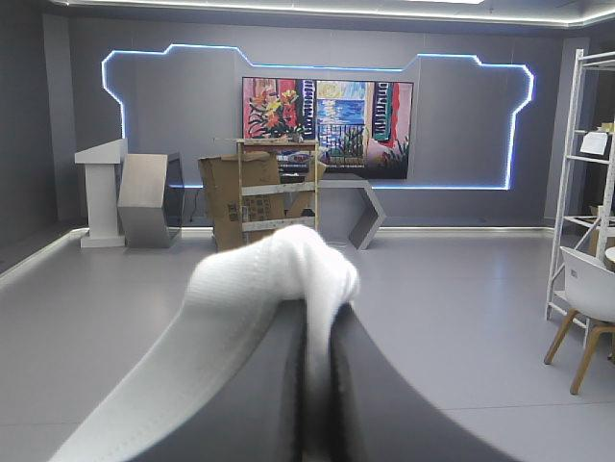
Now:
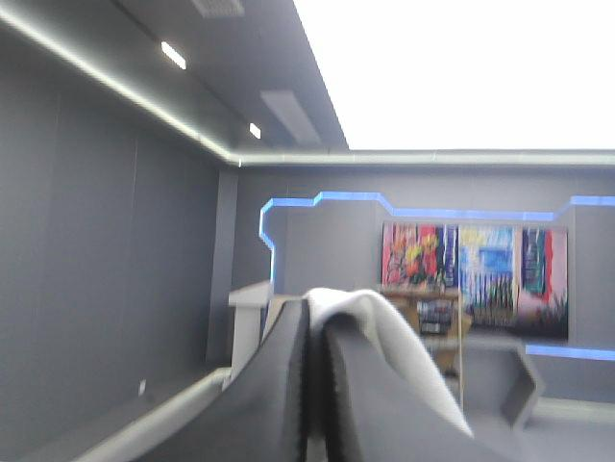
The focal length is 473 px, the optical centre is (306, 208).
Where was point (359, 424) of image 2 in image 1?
on the gripper
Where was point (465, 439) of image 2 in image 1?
on the gripper
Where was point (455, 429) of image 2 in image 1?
on the gripper
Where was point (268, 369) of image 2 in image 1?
on the gripper
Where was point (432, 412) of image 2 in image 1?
on the gripper
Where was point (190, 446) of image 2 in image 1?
on the gripper
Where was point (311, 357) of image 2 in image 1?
on the gripper
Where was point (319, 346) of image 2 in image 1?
on the gripper
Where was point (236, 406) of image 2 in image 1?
on the gripper
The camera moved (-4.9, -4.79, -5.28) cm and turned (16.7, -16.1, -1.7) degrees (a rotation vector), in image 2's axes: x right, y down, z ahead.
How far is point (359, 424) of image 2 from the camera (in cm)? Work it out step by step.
In image 1: it moves with the camera, so can't triangulate
Depth by eye ≈ 6.8 cm
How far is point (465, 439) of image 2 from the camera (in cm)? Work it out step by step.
In image 1: it moves with the camera, so can't triangulate
Depth by eye ≈ 6.3 cm
